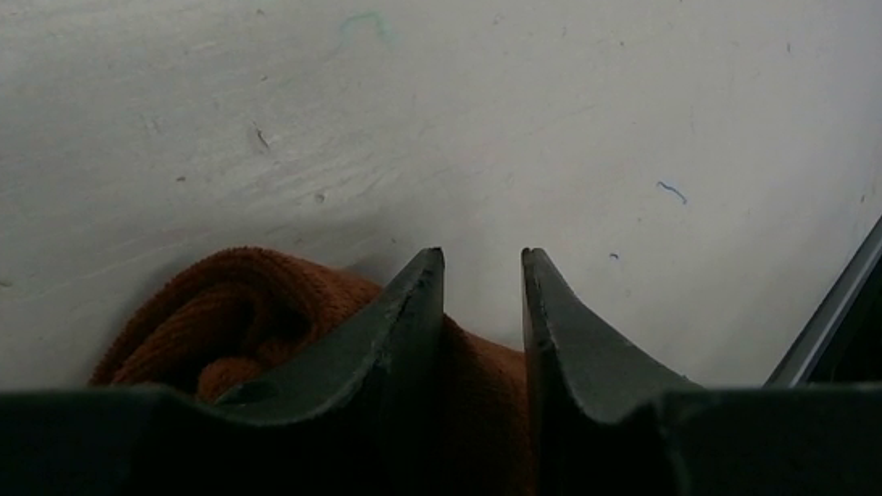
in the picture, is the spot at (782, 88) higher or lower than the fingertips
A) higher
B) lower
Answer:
A
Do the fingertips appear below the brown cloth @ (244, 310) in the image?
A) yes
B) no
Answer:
B
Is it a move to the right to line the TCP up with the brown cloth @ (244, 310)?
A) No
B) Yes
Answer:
A
